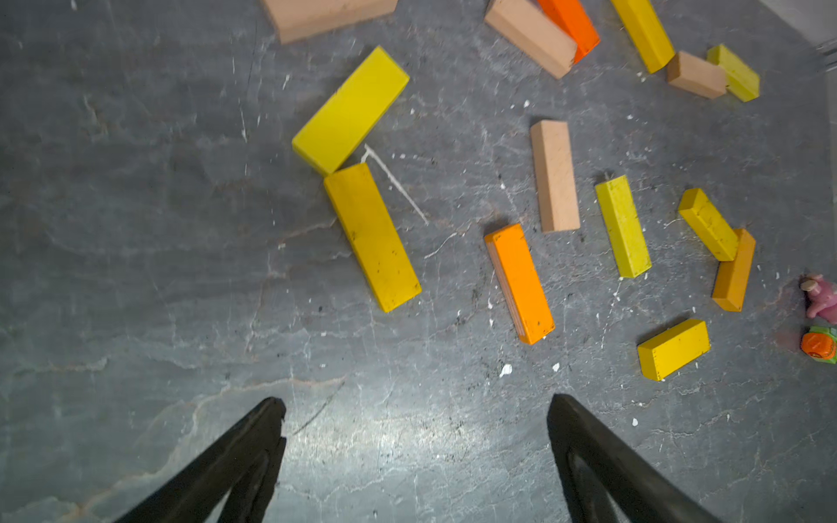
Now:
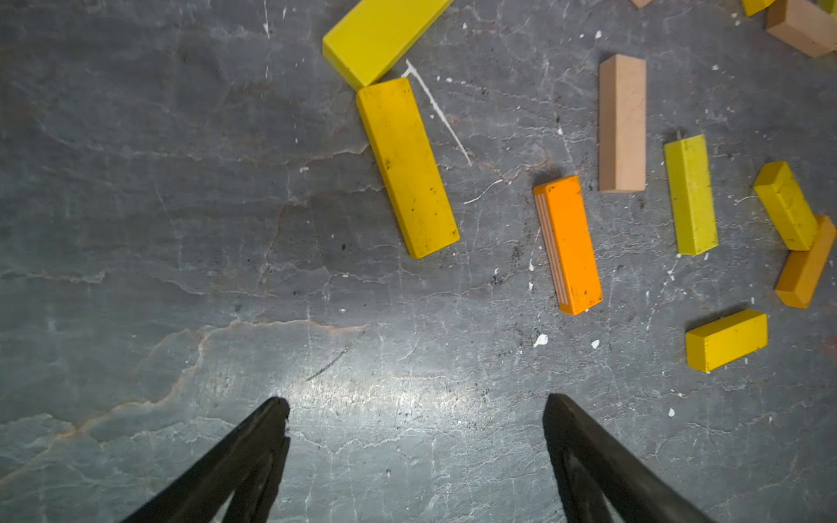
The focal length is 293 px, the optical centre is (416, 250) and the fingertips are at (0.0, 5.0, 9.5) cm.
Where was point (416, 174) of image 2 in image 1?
[379, 241]
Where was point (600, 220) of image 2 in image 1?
[547, 256]
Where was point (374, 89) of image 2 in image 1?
[337, 176]
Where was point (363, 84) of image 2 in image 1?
[328, 172]
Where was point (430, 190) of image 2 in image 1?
[391, 252]
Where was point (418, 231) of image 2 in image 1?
[384, 288]
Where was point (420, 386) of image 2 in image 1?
[398, 427]
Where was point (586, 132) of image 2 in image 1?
[525, 184]
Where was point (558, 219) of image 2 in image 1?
[506, 262]
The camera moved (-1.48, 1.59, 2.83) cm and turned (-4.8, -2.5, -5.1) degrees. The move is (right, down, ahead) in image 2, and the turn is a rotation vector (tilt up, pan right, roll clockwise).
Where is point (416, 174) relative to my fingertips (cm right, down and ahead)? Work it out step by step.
Same point in image 1: (379, 241)
Lens distortion: small, but non-square pixels can throw off triangulation
Depth by eye ≈ 16.4 cm
Right of the camera ≈ 0.0 cm
Down from the camera ≈ -4.0 cm
From the fingertips = (right, down, depth) - fingertips = (0.0, -4.0, 16.4) - (0.0, 5.0, 9.5) = (0.0, -9.0, 6.9) cm
Between the fingers? no
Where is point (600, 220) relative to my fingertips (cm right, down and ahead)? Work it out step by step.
Same point in image 1: (547, 256)
Lens distortion: small
Corrected for the turn = (547, 256) rotated by (4.8, 2.5, 5.1) degrees = (563, 244)
Shift in x = 563 - 600 = -37 px
Pixels from centre = 563 - 416 = 147 px
Depth = (focal length · move right - pixels from centre · move ahead) / shift = (293 · (-1.48) - 147 · 2.83) / (-37) = (-433.64 - 416.01) / (-37) = -849.65 / (-37) = 23.0 cm
Right of the camera ≈ 14.5 cm
Down from the camera ≈ -2.2 cm
From the fingertips = (right, down, depth) - fingertips = (14.5, -2.2, 23.0) - (0.0, 5.0, 9.5) = (14.5, -7.2, 13.5) cm
Between the fingers? no
